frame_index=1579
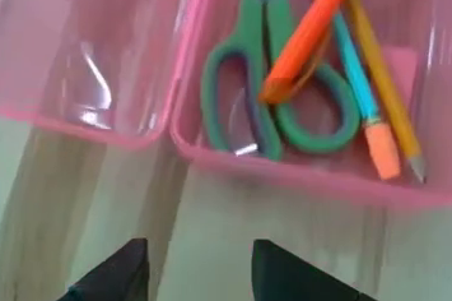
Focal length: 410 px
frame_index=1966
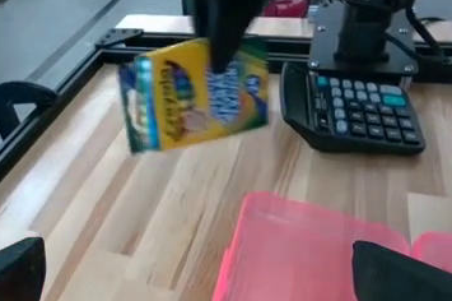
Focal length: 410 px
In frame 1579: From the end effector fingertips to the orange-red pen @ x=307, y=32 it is 13.5 cm.
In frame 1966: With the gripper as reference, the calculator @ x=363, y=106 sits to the right.
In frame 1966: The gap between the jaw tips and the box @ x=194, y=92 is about 17.5 cm.
